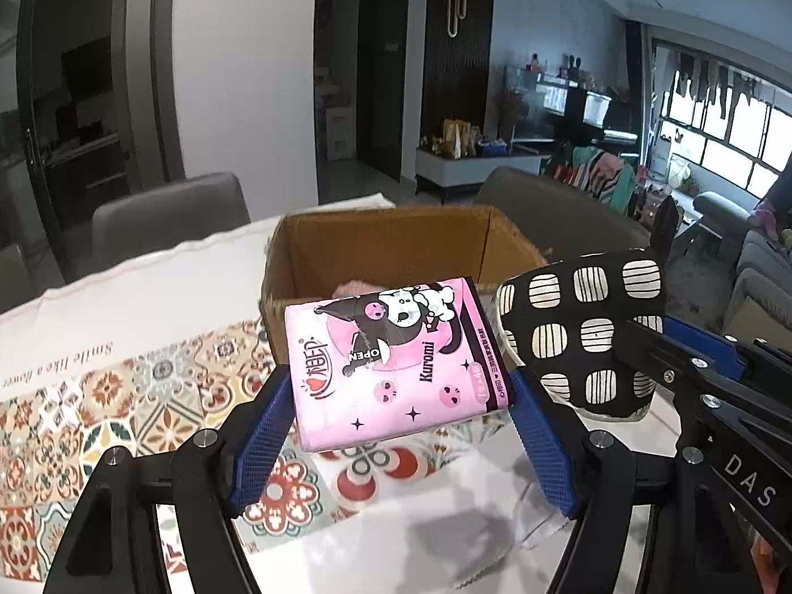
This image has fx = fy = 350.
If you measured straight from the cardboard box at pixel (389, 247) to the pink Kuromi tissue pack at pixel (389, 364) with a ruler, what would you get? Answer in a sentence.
The Euclidean distance from the cardboard box at pixel (389, 247) to the pink Kuromi tissue pack at pixel (389, 364) measures 27.3 cm.
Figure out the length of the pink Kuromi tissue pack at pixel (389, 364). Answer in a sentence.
The actual length of the pink Kuromi tissue pack at pixel (389, 364) is close to 6.9 cm.
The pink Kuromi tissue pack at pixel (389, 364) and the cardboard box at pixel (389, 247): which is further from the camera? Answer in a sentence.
Of the pink Kuromi tissue pack at pixel (389, 364) and the cardboard box at pixel (389, 247), the camera is farther from the cardboard box.
